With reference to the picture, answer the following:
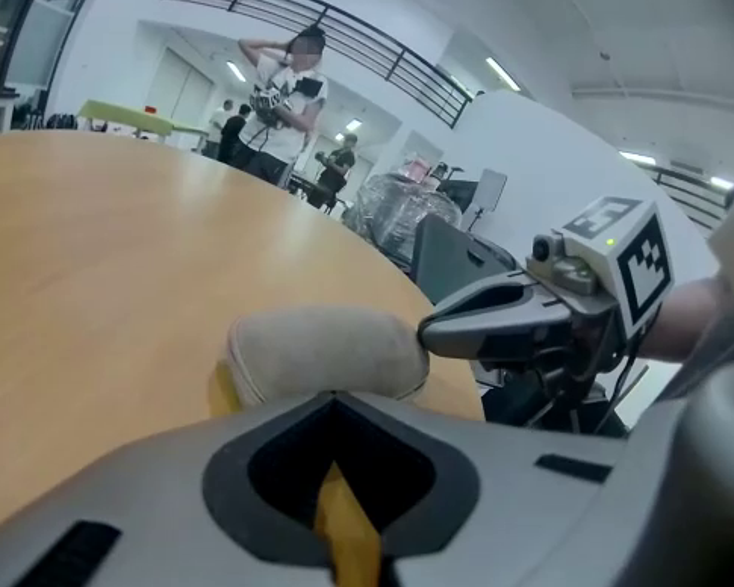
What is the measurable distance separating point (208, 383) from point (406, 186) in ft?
4.116

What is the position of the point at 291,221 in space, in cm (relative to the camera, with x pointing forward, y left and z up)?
(49.0, 17.1, 16.6)

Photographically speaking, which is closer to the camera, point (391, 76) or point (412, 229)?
point (412, 229)

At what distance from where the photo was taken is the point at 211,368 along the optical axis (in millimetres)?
126

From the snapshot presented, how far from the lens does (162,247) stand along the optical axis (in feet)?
0.572

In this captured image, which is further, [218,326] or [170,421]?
[218,326]

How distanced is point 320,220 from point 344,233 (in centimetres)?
8.6

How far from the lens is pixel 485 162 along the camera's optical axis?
2.744m

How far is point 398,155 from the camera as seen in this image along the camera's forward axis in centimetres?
355.0

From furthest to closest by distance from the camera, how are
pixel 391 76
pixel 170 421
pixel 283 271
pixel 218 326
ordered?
pixel 391 76 > pixel 283 271 > pixel 218 326 > pixel 170 421

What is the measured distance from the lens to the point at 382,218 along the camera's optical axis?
124.7 cm

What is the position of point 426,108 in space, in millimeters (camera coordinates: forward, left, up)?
(3274, -1133, 3156)

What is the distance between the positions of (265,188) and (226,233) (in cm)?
45.4

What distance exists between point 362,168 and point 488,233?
3266mm

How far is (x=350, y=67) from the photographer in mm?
2661

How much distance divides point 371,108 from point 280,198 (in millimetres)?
3854

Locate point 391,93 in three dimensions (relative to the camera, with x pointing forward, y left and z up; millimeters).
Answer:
(3000, -515, 3241)

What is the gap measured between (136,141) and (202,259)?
615 millimetres

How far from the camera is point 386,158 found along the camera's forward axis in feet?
11.734

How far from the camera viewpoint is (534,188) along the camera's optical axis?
2.064 m

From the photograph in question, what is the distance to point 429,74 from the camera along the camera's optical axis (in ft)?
9.978

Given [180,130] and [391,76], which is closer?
[180,130]

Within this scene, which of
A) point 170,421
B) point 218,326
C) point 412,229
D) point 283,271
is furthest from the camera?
point 412,229
